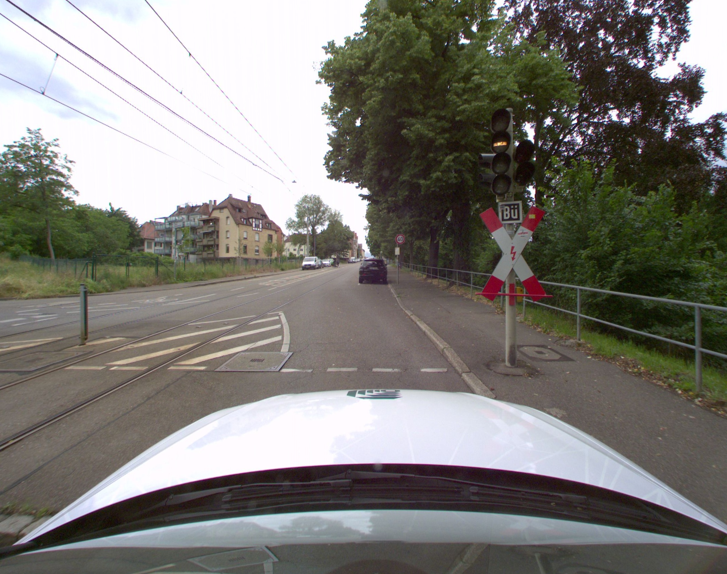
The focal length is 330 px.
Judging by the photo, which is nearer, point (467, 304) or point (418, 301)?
point (467, 304)

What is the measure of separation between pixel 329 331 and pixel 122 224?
3016 inches

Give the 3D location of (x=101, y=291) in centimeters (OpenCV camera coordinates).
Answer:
(-1202, 19, 1524)

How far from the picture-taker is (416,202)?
16.3 meters

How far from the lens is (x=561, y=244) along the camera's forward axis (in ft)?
25.9

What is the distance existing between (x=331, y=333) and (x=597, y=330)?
550 centimetres

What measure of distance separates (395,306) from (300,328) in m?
4.06

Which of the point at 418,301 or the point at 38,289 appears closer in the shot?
the point at 418,301

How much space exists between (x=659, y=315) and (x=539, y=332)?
9.36 ft

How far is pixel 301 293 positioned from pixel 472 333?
33.4 feet

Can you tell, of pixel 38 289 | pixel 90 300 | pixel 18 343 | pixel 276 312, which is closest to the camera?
pixel 18 343

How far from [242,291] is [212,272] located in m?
10.7

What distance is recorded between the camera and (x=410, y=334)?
658 centimetres

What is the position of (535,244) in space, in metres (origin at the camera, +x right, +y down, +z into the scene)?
(5.21, -1.29, 9.71)

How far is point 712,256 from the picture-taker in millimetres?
16386

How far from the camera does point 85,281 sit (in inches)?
623

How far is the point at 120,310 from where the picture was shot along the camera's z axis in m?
10.2

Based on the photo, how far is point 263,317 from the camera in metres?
8.76

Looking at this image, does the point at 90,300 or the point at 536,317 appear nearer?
the point at 536,317

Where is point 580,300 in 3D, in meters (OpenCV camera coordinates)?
(4.41, 0.26, 6.57)

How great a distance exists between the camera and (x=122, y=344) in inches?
239

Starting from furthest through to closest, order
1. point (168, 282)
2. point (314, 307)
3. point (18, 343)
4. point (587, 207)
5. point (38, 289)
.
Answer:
point (168, 282)
point (38, 289)
point (314, 307)
point (587, 207)
point (18, 343)

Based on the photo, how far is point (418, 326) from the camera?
7.35 meters
